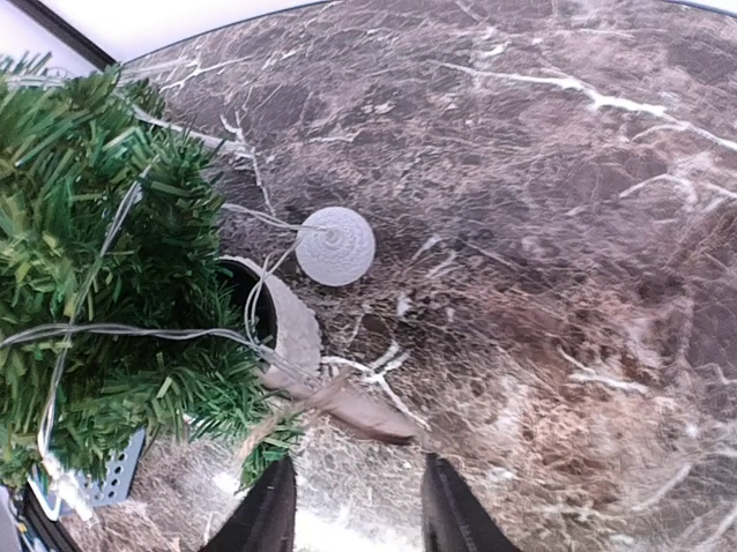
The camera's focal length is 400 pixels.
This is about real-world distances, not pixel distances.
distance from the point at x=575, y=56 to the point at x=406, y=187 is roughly 18.0 cm
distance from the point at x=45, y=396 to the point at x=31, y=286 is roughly 3.4 cm
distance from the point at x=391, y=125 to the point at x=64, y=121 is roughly 24.4 cm
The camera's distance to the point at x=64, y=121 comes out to 8.9 cm.
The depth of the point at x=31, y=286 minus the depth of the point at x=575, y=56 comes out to -18.2 cm.
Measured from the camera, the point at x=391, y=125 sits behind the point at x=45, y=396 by 21.5 cm.
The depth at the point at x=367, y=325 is 25.6 cm.
